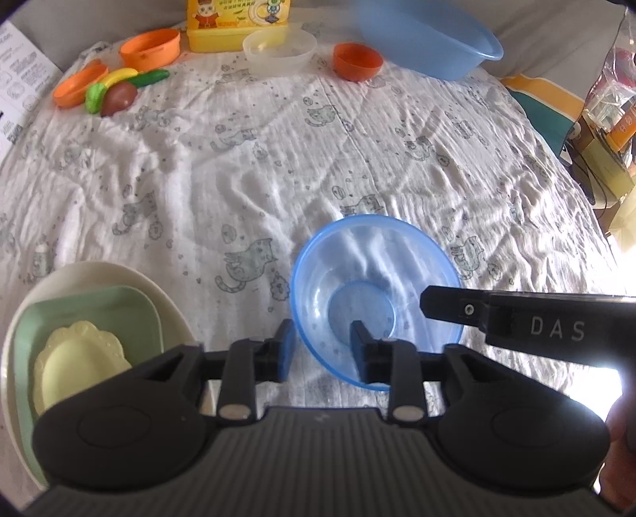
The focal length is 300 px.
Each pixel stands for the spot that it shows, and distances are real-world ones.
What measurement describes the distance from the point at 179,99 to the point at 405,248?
0.940ft

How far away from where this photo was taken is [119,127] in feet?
0.796

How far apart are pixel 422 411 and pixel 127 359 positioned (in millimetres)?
171

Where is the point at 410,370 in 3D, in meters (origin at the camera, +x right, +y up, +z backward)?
(0.027, -0.034, -0.081)

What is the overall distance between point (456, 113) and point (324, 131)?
8.24 inches

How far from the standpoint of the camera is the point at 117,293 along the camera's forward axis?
6.26 inches

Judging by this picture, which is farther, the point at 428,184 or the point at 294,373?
the point at 428,184

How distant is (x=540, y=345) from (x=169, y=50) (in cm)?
46.7

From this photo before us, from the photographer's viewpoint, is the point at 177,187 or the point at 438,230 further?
the point at 438,230

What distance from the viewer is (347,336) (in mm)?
191

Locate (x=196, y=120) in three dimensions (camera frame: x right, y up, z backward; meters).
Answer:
(-0.126, 0.138, -0.261)

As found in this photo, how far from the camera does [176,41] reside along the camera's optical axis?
29.3 centimetres

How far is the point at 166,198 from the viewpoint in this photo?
0.697 ft

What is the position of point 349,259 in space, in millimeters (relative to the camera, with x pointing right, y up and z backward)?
(20, -3, -203)

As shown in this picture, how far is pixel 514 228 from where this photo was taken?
0.856ft

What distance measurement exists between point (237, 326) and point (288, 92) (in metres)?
0.265

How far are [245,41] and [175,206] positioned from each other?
24.4cm

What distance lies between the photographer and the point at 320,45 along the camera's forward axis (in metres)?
0.369

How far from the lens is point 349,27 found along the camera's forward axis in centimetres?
40.8

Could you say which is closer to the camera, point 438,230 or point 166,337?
point 166,337

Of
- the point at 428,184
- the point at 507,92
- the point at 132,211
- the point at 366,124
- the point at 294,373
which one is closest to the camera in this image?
the point at 294,373

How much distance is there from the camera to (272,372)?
0.324ft

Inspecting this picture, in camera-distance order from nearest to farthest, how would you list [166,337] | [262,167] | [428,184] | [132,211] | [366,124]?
[166,337] → [132,211] → [262,167] → [428,184] → [366,124]
